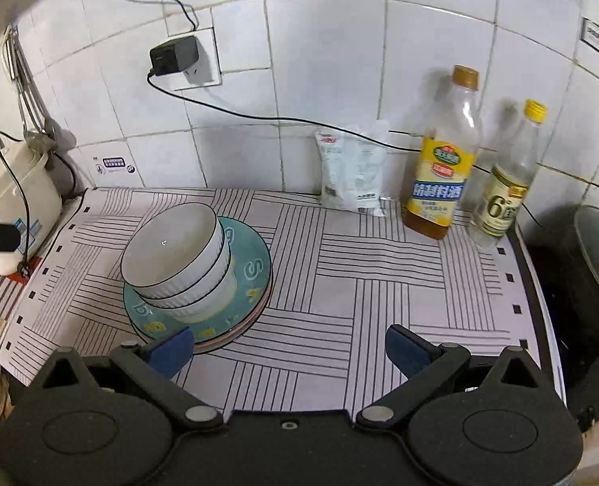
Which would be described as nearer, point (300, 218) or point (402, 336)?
point (402, 336)

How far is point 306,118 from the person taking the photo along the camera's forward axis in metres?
0.415

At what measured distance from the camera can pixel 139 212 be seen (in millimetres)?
503

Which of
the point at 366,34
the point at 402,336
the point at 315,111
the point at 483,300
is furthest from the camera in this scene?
the point at 315,111

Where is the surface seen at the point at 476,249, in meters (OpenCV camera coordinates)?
(0.287, 0.006, 0.419)

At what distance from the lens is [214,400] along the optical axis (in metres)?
0.278

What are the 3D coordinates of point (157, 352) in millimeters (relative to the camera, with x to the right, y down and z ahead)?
(-51, 39, 92)

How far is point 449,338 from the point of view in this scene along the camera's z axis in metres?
0.318

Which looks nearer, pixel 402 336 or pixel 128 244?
pixel 402 336

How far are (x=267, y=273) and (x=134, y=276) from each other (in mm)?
151

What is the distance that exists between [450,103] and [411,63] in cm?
7.7

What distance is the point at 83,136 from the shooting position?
463 mm

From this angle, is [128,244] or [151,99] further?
[151,99]

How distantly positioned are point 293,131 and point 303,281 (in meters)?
0.229

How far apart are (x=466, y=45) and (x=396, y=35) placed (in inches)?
3.81

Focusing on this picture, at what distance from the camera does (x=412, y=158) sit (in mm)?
432

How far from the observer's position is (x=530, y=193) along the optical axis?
419mm

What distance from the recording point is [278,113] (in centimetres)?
41.3

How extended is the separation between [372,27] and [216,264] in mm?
344

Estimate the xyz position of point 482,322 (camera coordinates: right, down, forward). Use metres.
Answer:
(0.245, 0.102, 0.329)

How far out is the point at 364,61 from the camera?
1.095ft

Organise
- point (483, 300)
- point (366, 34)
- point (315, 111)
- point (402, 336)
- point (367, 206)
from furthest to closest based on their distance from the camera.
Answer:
point (367, 206) → point (315, 111) → point (483, 300) → point (366, 34) → point (402, 336)

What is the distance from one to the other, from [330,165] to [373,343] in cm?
24.9
